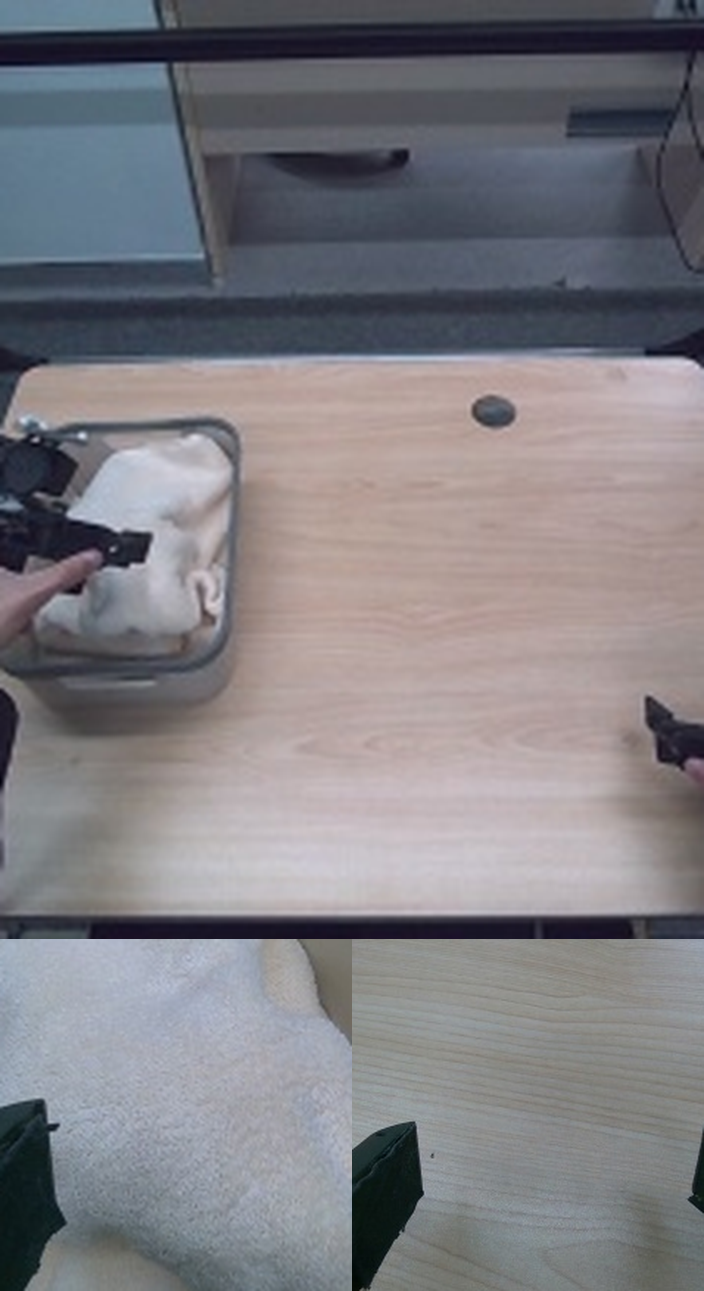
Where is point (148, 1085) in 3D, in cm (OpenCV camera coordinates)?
(-0.6, -0.7, 13.3)

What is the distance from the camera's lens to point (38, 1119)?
0.091 meters

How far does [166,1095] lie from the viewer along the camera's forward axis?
130 millimetres

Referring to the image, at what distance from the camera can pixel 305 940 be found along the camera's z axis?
9.01 inches

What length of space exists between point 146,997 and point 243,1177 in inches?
2.50

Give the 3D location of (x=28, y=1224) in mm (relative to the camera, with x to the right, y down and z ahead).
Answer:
(-23, 17, 87)

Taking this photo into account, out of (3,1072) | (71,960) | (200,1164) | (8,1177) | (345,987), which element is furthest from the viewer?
(345,987)

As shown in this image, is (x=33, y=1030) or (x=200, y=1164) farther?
(x=33, y=1030)

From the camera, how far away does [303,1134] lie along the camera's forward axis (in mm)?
132

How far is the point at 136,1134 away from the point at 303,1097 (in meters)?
0.044

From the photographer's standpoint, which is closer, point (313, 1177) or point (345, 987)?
point (313, 1177)

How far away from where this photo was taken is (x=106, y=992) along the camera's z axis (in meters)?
0.160

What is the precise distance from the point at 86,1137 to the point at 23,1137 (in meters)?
0.046

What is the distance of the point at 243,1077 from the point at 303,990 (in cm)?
10.2

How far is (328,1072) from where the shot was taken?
146 mm

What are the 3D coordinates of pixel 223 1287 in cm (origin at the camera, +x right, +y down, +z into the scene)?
(1.2, 4.2, 13.3)

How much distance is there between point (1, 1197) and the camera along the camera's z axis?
0.260 ft

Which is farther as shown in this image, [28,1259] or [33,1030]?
[33,1030]

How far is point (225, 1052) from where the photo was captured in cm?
13.7

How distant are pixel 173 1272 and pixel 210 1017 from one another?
0.218 feet

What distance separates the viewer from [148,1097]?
0.131 meters

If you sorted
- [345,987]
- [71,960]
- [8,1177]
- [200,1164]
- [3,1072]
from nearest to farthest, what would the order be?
1. [8,1177]
2. [200,1164]
3. [3,1072]
4. [71,960]
5. [345,987]

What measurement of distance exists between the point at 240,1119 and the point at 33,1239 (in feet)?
0.190
